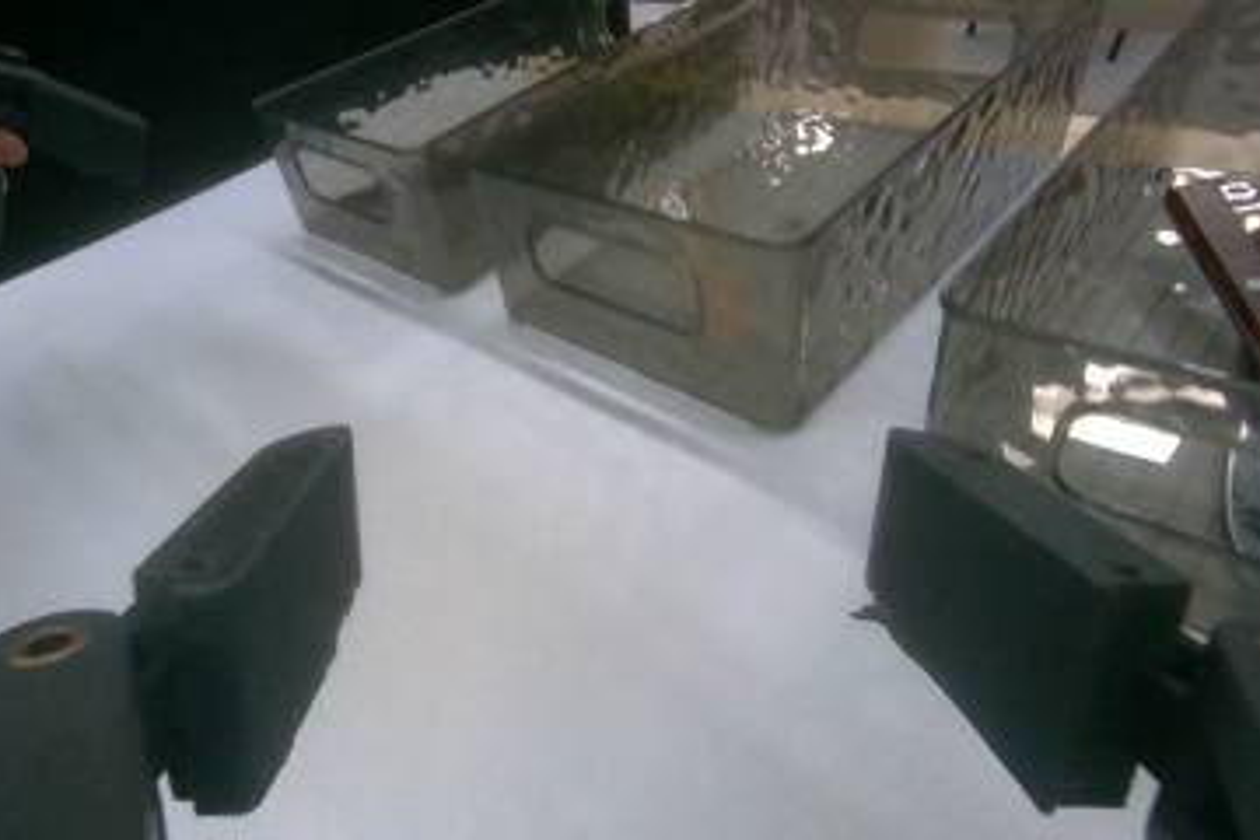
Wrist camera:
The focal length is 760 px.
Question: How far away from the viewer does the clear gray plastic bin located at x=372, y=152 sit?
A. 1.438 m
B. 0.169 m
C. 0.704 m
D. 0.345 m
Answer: D.

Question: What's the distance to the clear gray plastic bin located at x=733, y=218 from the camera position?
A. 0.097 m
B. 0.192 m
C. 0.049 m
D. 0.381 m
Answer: D.

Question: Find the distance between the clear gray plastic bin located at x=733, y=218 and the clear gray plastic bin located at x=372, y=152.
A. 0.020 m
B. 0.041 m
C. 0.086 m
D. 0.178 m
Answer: D.

